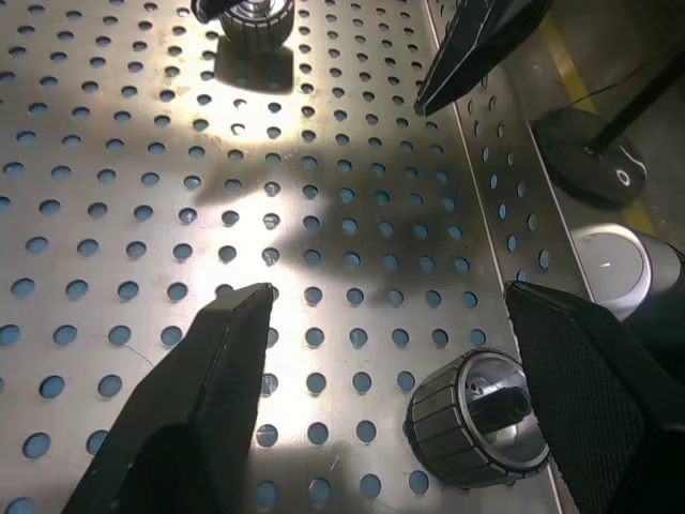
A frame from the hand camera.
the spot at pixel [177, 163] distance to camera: 16.7 centimeters
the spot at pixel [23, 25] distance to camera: 18.5 centimeters
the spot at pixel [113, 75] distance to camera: 18.2 centimeters
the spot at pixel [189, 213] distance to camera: 15.8 centimeters
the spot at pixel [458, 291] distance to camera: 16.5 centimeters
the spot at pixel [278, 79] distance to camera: 20.1 centimeters
